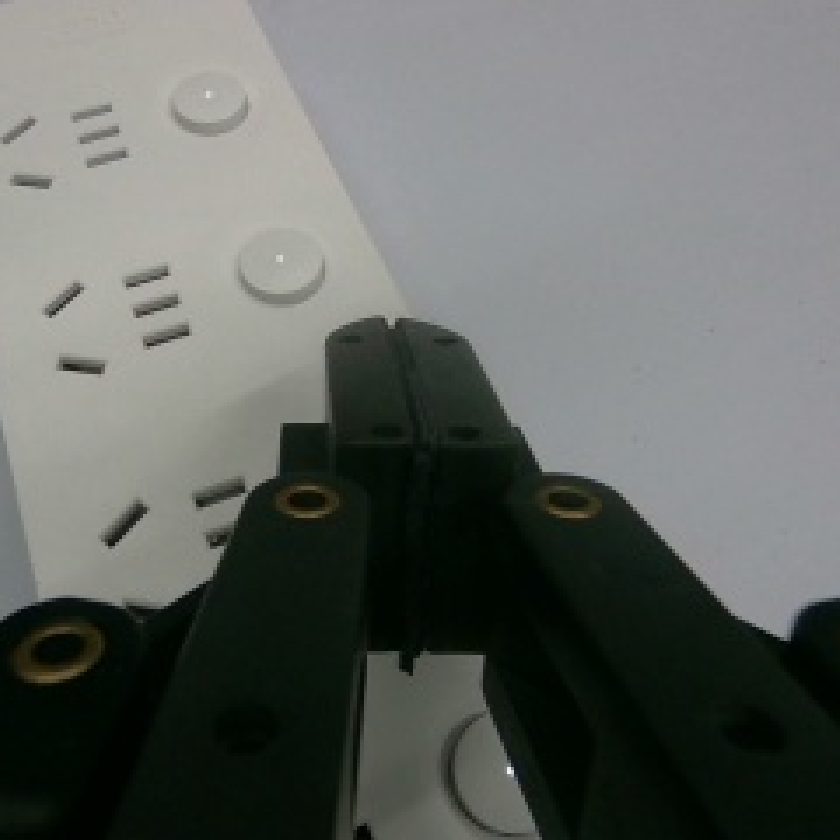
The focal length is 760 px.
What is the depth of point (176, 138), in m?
0.145
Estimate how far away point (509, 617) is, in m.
0.078
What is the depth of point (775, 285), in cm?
16.9
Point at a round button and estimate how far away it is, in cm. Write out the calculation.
Position in the image: (208, 99)
Endpoints: (173, 105), (246, 105)
Size in the image = 246 − 173 = 73 px
Physical size ≈ 1.4 cm
Depth = focal length × physical size / size in the image = 760 × 1.4 / 73 = 14.6 cm
